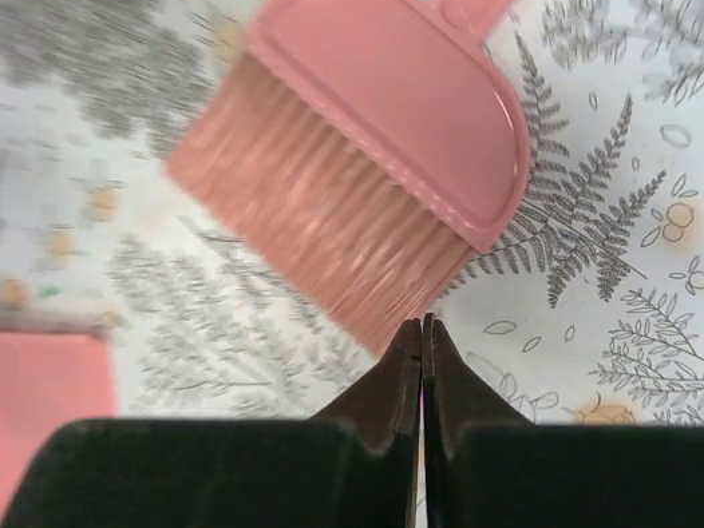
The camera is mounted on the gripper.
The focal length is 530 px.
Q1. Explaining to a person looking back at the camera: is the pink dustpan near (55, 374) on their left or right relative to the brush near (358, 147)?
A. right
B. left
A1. A.

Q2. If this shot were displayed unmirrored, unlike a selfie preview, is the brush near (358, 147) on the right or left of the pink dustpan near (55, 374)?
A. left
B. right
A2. B.

